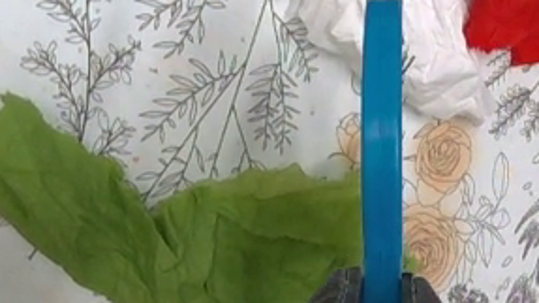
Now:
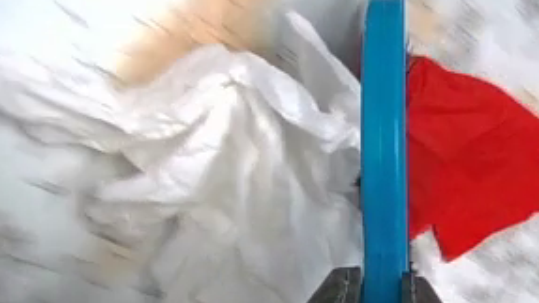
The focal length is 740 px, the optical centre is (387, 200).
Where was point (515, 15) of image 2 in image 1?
out of view
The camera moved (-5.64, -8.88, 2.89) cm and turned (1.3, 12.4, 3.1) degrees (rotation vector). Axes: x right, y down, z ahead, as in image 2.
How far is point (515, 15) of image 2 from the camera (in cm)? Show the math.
In image 1: out of view, so can't triangulate
Estimated depth ≈ 26.1 cm
